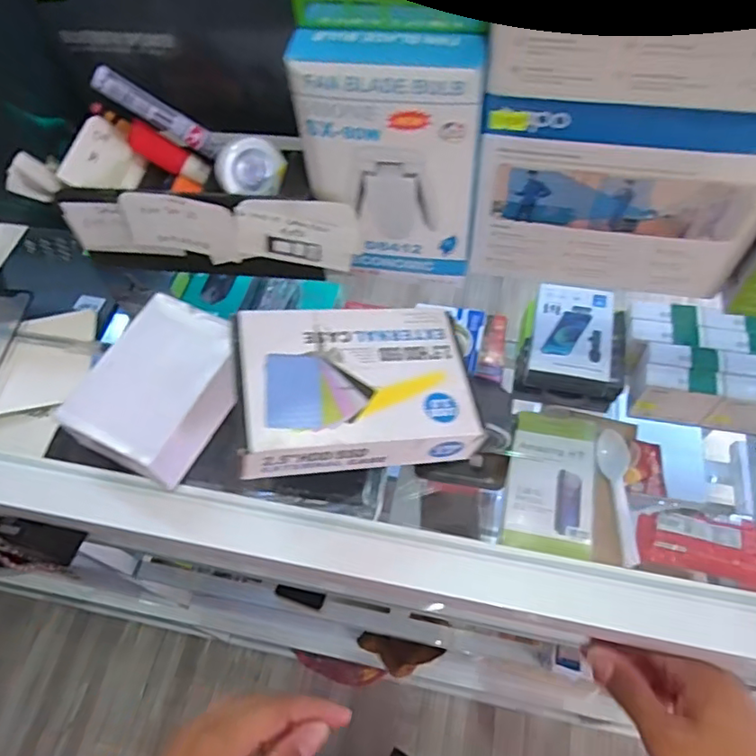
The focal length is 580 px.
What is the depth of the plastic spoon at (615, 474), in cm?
61.1
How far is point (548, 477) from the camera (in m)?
0.617
